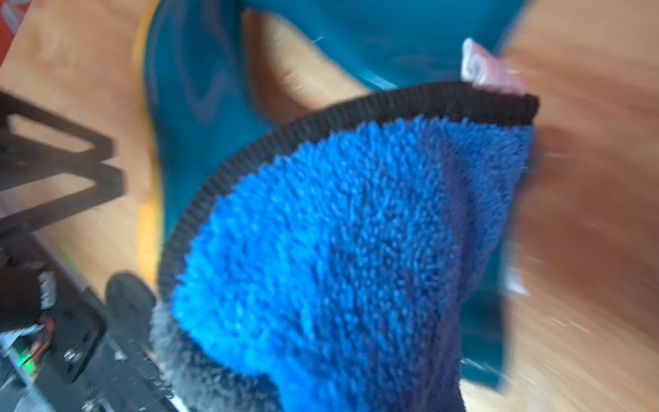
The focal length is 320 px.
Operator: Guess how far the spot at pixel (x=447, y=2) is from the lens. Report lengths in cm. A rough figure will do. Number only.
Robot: 25
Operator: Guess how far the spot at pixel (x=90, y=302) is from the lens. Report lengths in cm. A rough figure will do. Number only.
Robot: 36
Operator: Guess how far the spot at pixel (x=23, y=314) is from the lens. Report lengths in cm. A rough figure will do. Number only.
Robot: 35
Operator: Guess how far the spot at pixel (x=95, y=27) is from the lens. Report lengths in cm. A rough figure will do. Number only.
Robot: 43
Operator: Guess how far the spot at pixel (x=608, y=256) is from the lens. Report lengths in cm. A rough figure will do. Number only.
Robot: 18
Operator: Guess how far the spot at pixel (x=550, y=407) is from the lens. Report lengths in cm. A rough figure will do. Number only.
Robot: 18
